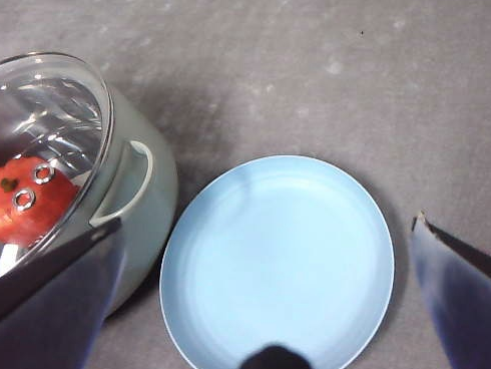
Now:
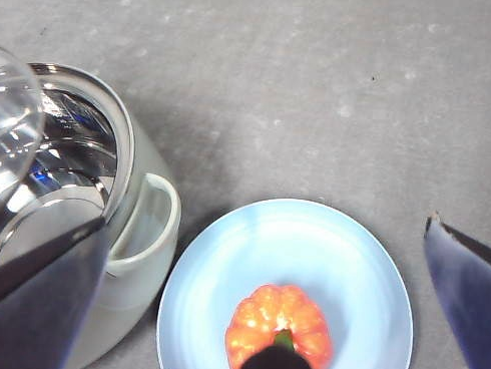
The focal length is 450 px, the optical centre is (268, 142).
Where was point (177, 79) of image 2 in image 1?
[178, 61]
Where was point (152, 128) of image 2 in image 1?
[157, 109]
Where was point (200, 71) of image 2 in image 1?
[198, 51]
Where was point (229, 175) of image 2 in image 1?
[226, 143]
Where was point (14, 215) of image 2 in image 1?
hidden
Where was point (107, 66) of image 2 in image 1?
[116, 58]
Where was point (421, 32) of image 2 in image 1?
out of view
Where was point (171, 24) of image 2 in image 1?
[171, 11]
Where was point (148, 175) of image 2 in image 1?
[132, 143]
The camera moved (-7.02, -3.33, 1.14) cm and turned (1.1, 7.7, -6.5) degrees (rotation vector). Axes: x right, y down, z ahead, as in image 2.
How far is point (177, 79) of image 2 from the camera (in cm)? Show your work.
In image 1: (178, 61)
Lens distortion: small
With the camera's turn undone = (178, 61) rotated by (-1.1, -7.7, 6.5) degrees = (123, 54)
Shift in x = 123 − 177 = -54 px
Pixels from centre = 123 − 268 = -145 px
Depth = (focal length × move right − pixels from centre × move ahead) / shift = (450 × (-7.02) − (-145) × 1.14) / (-54) = (-3159 − (-165.3)) / (-54) = -2993.7 / (-54) = 55.4 cm
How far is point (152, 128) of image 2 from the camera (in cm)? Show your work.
In image 1: (157, 109)
Lens distortion: small
With the camera's turn undone = (157, 109) rotated by (-1.1, -7.7, 6.5) degrees = (95, 100)
Shift in x = 95 − 152 = -57 px
Pixels from centre = 95 − 268 = -173 px
Depth = (focal length × move right − pixels from centre × move ahead) / shift = (450 × (-7.02) − (-173) × 1.14) / (-57) = (-3159 − (-197.22)) / (-57) = -2961.78 / (-57) = 52.0 cm
